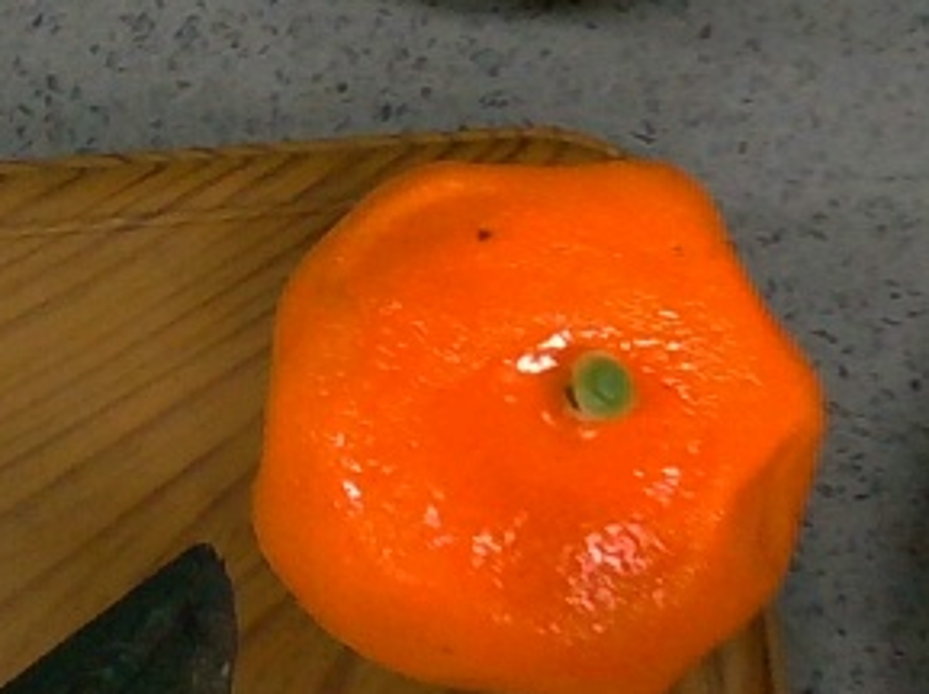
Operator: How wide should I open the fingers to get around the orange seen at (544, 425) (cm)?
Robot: 6.6 centimeters
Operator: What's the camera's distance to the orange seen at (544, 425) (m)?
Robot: 0.144 meters
